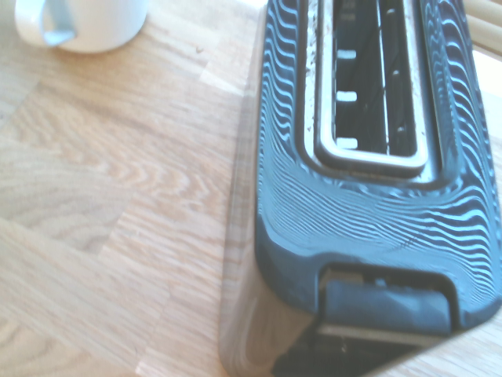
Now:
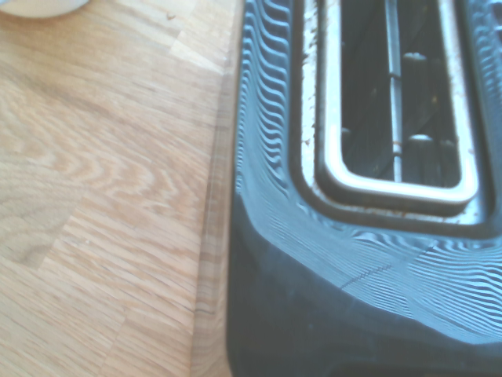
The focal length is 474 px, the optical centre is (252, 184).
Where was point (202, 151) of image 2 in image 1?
[228, 159]
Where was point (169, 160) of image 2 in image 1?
[202, 167]
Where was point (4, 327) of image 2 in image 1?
[71, 302]
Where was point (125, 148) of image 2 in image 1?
[165, 158]
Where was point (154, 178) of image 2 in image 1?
[190, 181]
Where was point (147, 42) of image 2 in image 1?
[180, 72]
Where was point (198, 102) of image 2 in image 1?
[223, 119]
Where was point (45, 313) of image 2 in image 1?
[105, 290]
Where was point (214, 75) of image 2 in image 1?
[236, 97]
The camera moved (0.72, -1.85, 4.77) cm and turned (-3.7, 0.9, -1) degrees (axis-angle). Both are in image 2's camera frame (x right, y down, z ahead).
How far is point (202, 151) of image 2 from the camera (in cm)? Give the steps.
Match in image 1: (228, 159)
Lens distortion: small
With the camera's turn undone = (228, 159) rotated by (3.7, -0.9, 1) degrees = (221, 128)
Shift in y = 128 - 151 = -23 px
Pixels from centre = 128 - 184 = -56 px
Depth = (focal length * move down - pixels from centre * move ahead) / shift = (474 * (-1.85) - (-56) * 4.77) / (-23) = (-876.9 - (-267.12)) / (-23) = -609.78 / (-23) = 26.5 cm
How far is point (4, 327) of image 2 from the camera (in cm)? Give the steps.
Match in image 1: (71, 302)
Lens distortion: small
With the camera's turn undone = (71, 302) rotated by (3.7, -0.9, 1) degrees = (63, 267)
Shift in y = 267 - 327 = -60 px
Pixels from centre = 267 - 184 = 83 px
Depth = (focal length * move down - pixels from centre * move ahead) / shift = (474 * (-1.85) - 83 * 4.77) / (-60) = (-876.9 - 395.91) / (-60) = -1272.81 / (-60) = 21.2 cm
